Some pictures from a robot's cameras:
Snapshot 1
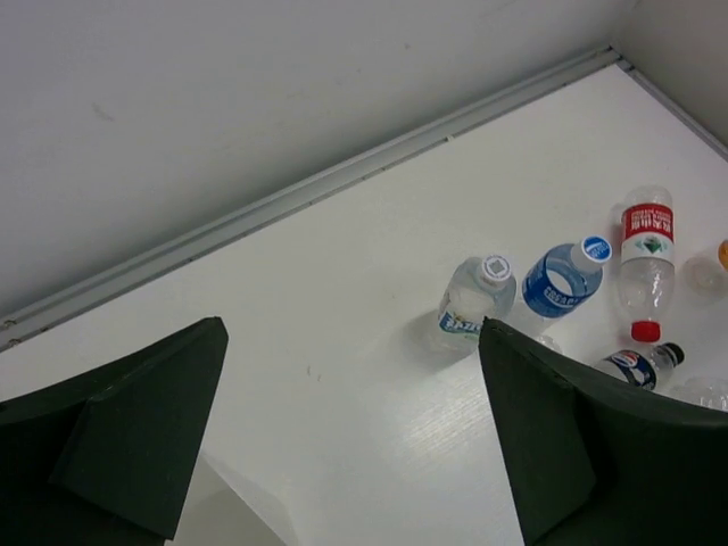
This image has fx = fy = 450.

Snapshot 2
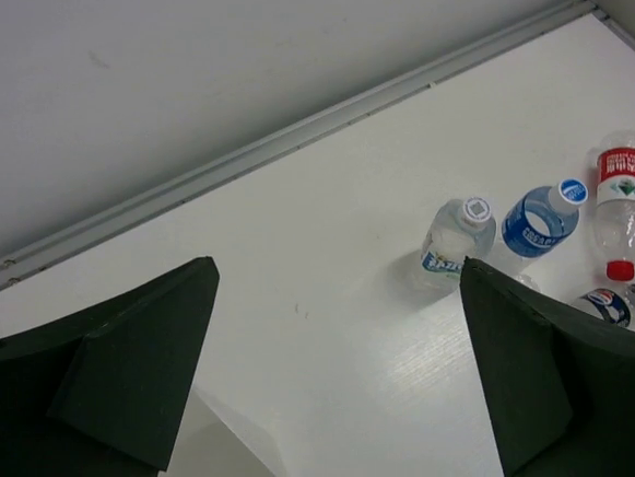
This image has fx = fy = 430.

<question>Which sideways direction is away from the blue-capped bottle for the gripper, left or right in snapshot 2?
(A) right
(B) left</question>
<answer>B</answer>
